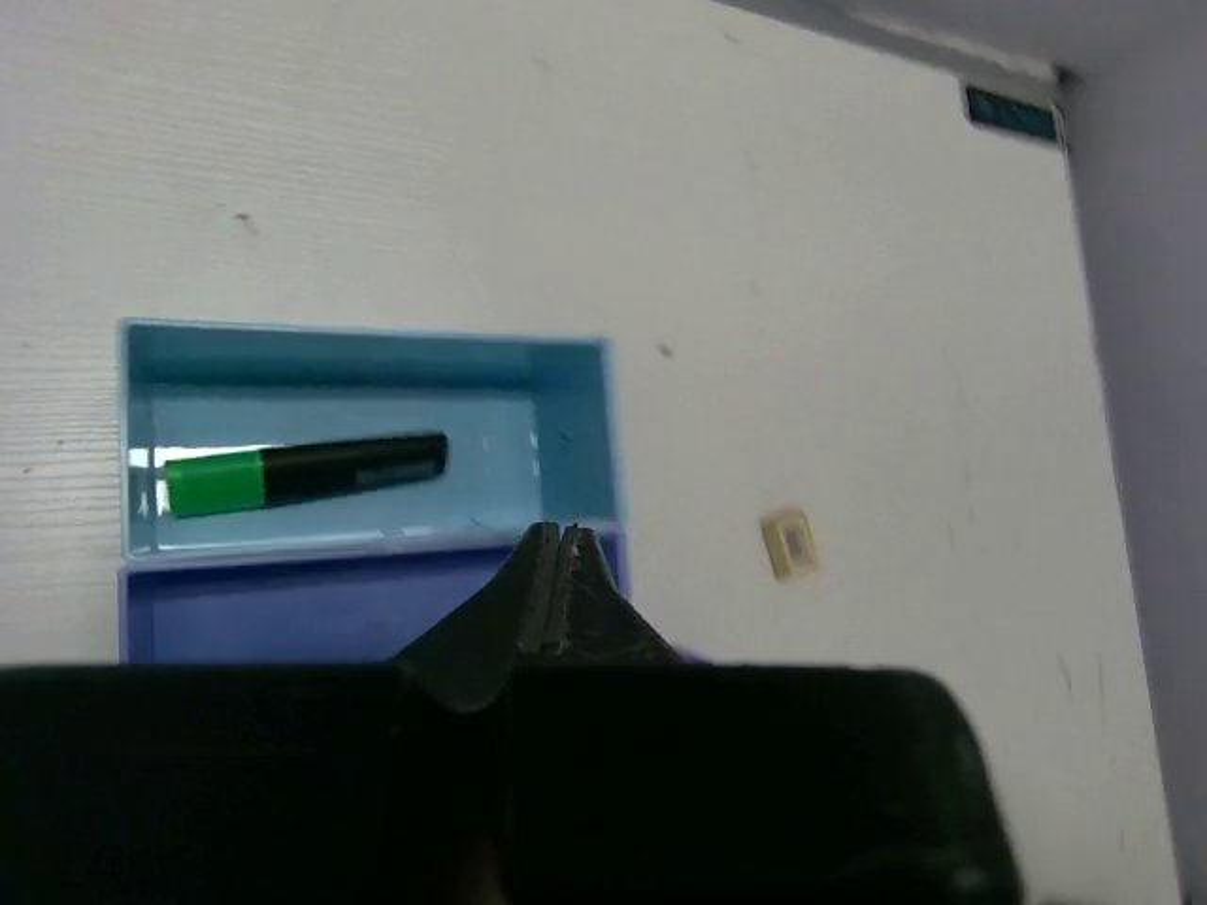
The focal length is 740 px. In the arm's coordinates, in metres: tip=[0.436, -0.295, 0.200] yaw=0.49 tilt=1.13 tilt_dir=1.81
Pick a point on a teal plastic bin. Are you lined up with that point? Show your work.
Teal plastic bin: at (610, 434)
Where the gripper would land, going straight down: (377, 567)
Error right in the picture ~ 0.071 m
Error up in the picture ~ 0.050 m
Picture right, in the arm's axes = (cos(yaw), sin(yaw)) = (cos(0.49), sin(0.49)) = (0.882, 0.471)
Picture up, in the arm's axes = (-sin(yaw), cos(yaw)) = (-0.471, 0.882)
Move = error right * picture right + error up * picture up = 0.071 * (0.882, 0.471) + 0.050 * (-0.471, 0.882) = (0.039, 0.078) m
New position = tip + move = (0.436, -0.295) + (0.039, 0.078) = (0.475, -0.217) m
Length of the move = sqrt(0.039**2 + 0.078**2) = 0.087 m
Lined up (within 0.02 m)? 0.087 >= 0.02, so no
